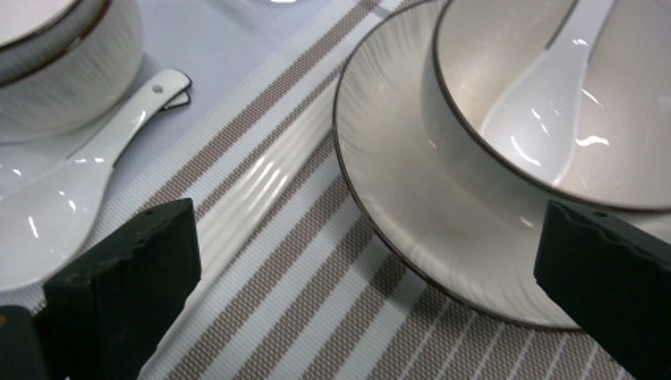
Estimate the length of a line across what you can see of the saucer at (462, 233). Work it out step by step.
Physical size ≈ 14.8 cm
Opposite edges: (365, 38), (516, 322)
Apparent size = √((516 - 365)² + (322 - 38)²) = 322 px
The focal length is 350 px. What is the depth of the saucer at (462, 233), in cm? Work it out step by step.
Distance from the camera = focal length · physical size / apparent size = 350 · 14.8 / 322 = 16.1 cm
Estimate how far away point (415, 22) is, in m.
0.194
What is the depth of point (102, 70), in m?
0.150
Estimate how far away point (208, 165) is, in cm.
18.4
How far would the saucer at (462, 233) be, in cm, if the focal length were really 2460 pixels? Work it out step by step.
Distance from the camera = focal length · physical size / apparent size = 2460 · 14.8 / 322 = 113.1 cm
